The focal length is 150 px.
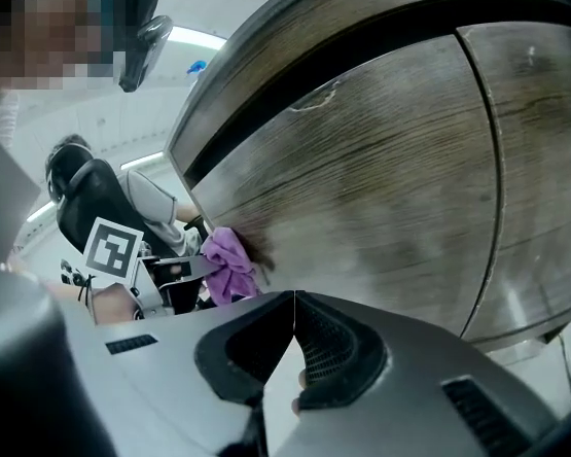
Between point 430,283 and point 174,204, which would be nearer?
point 430,283

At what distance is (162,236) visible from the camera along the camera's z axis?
628mm

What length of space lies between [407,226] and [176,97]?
369.6 centimetres

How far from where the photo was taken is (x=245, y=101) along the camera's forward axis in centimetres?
12.1

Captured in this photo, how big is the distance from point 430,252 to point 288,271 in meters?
0.188

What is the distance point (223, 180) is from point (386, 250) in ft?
0.694

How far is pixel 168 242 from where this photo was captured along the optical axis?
659 mm

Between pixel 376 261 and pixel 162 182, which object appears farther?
pixel 162 182

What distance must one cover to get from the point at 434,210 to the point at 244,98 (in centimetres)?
20.0

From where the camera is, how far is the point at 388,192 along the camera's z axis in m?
0.114

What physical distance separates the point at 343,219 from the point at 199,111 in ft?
0.695

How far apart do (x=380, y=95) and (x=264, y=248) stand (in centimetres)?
22.2

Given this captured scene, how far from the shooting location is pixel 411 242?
125mm

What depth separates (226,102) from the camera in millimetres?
129

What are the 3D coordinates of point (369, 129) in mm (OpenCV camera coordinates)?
(63, -74, 94)

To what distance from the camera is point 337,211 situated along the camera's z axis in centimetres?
14.6

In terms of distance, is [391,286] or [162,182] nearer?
[391,286]

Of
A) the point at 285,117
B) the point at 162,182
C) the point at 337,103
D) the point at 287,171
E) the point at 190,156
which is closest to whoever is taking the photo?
the point at 337,103

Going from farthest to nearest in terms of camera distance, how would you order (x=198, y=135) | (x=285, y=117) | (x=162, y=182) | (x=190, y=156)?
(x=162, y=182) > (x=190, y=156) > (x=198, y=135) > (x=285, y=117)

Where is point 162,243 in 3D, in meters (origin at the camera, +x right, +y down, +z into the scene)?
(-0.582, 0.077, 0.642)

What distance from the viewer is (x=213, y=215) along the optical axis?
0.830 feet

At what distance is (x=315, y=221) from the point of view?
0.542 ft

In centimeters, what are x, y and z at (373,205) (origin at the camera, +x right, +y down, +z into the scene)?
(7.8, -2.0, 12.6)
